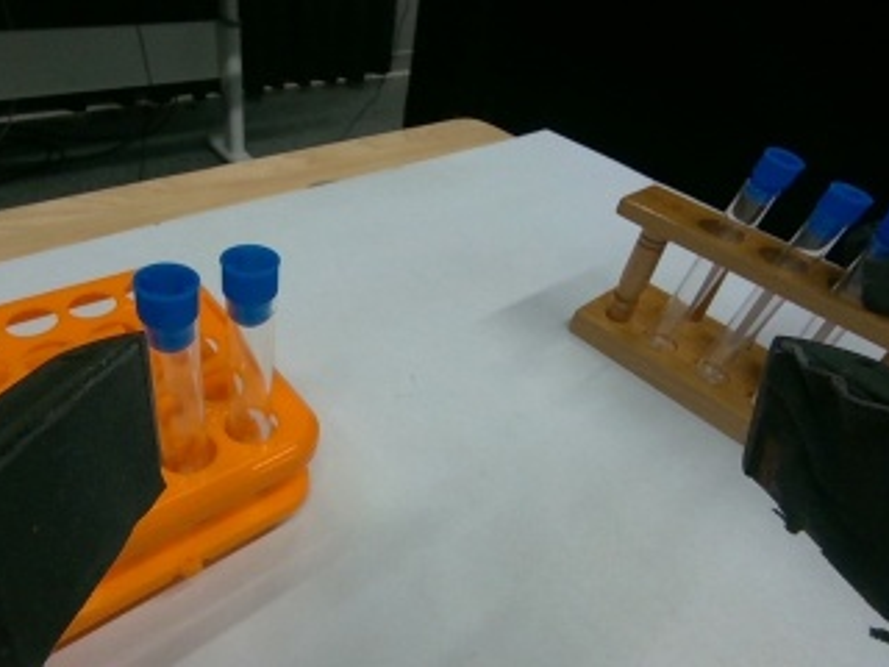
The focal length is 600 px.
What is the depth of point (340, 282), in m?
0.359
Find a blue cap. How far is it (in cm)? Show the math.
Location: (168, 282)
Endpoints: (166, 262), (166, 351)
Span in pixels = 351 - 262 = 89 px
True span: about 2.3 cm
Distance = focal length * true span / span in pixels = 600 * 2.3 / 89 = 15.5 cm
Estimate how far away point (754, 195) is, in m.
0.261
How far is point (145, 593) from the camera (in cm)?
19.0
